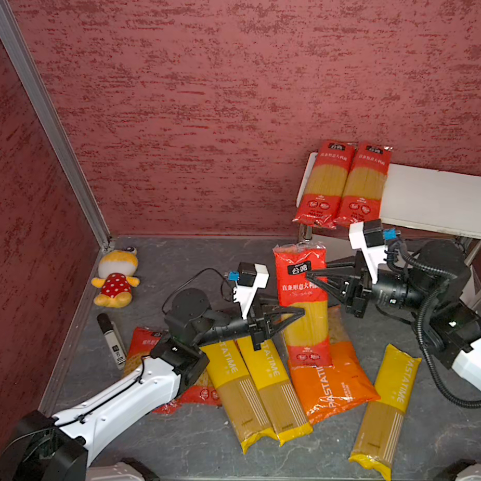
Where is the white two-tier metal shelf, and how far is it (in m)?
(464, 208), 1.327 m
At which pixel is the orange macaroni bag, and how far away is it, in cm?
(343, 384), 88.3 cm
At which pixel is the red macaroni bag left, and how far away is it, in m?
(203, 392), 0.870 m
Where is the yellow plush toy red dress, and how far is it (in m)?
(116, 280), 1.044 m
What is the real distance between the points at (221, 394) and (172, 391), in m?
0.295
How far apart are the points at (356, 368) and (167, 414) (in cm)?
45.7
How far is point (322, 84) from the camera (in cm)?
87.4
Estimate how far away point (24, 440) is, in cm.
42.3
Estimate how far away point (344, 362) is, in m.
0.914
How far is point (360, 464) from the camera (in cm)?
80.0
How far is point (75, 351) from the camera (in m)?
0.990
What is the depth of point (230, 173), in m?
1.071
